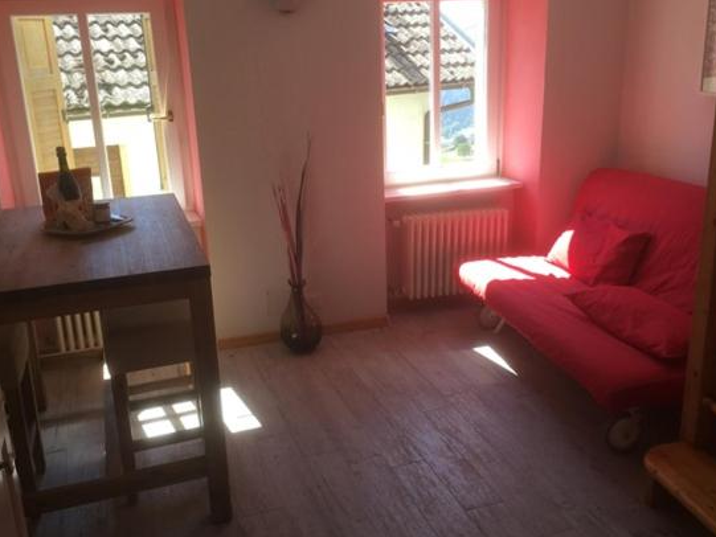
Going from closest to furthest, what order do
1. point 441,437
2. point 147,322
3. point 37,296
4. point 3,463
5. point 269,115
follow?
point 3,463
point 37,296
point 147,322
point 441,437
point 269,115

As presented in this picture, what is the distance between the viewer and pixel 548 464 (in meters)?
2.79

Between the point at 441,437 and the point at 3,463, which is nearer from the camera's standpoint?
the point at 3,463

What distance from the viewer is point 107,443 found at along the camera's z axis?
9.45ft

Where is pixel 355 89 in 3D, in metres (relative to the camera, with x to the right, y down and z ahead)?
(-0.01, -0.92, 3.72)

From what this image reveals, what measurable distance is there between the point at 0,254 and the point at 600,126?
3206 mm

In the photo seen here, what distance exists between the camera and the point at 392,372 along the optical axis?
3.57m

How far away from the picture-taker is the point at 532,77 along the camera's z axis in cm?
405

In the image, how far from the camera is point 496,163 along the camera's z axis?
4434 mm

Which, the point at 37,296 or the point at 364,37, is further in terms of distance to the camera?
the point at 364,37

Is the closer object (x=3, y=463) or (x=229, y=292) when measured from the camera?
(x=3, y=463)

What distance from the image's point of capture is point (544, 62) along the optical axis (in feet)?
12.9

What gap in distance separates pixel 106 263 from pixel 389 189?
219 centimetres

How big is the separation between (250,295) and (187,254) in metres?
1.55

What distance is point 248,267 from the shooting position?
3.80m

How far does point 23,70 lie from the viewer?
138 inches

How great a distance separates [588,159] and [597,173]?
149 mm

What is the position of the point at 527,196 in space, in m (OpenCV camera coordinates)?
(0.99, -0.42, 4.26)

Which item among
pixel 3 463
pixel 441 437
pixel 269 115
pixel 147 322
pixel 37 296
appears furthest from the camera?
pixel 269 115

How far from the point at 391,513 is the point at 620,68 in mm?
2865

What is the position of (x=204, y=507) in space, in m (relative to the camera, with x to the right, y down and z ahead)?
(-0.55, 0.85, 2.60)

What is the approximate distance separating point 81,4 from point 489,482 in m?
2.85

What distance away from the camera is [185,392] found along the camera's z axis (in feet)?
9.13
